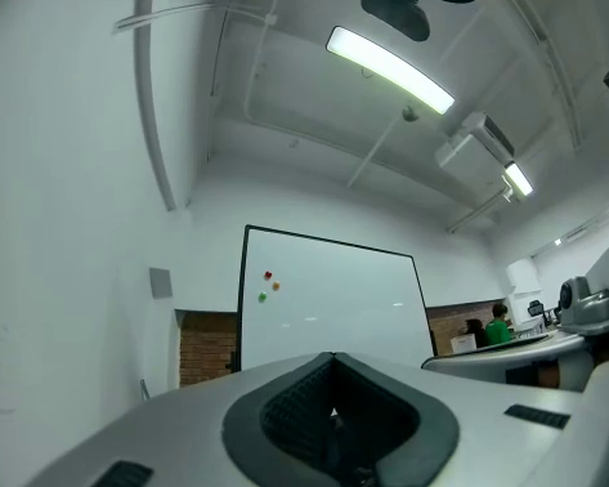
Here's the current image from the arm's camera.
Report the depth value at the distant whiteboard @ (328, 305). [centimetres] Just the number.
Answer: 89.5
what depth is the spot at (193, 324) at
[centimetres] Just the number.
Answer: 134.7
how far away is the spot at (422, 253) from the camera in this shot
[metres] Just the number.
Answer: 2.431
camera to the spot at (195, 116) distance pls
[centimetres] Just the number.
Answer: 134.1
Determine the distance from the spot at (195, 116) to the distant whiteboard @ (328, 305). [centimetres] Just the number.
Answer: 170.3
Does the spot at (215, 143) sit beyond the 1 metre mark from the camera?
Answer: Yes.
